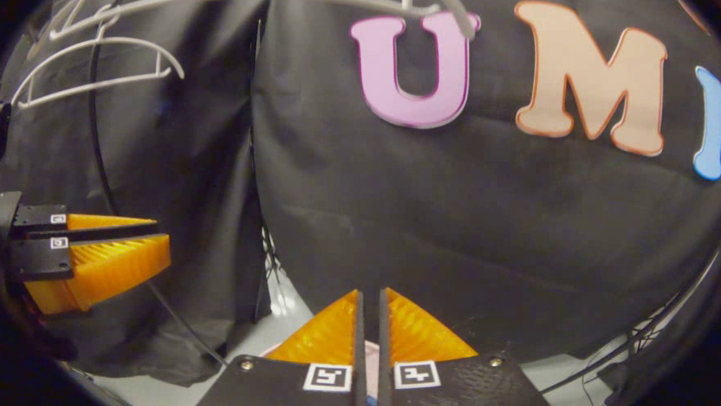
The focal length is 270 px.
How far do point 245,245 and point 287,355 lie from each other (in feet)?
2.463

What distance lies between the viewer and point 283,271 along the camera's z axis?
0.908 metres

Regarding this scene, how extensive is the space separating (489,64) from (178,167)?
0.740 m

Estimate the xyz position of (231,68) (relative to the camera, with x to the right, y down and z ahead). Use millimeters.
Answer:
(-369, -422, 567)

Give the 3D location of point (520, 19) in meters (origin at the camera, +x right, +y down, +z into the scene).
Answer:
(0.289, -0.370, 0.278)

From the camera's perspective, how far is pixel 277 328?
2.730ft

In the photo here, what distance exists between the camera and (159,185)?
48.6 centimetres

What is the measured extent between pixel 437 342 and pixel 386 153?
519mm

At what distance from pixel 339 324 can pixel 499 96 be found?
0.488 m

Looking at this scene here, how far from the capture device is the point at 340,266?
0.718 meters

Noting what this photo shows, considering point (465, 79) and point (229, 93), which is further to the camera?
point (229, 93)

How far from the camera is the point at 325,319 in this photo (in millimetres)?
109

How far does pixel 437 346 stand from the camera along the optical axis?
85mm

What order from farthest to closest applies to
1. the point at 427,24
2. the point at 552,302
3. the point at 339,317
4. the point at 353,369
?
the point at 552,302
the point at 427,24
the point at 339,317
the point at 353,369

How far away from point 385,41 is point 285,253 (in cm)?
75.8

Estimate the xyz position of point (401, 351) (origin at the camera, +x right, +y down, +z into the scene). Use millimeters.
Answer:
(15, 65, 83)

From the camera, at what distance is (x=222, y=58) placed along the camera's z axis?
530 mm

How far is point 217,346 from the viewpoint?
661mm

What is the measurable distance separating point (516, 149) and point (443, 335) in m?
0.458

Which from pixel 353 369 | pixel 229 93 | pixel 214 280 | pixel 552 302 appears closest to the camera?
pixel 353 369

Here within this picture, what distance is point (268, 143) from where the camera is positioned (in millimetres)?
691

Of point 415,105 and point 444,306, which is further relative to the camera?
point 444,306

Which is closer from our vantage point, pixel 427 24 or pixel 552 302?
pixel 427 24
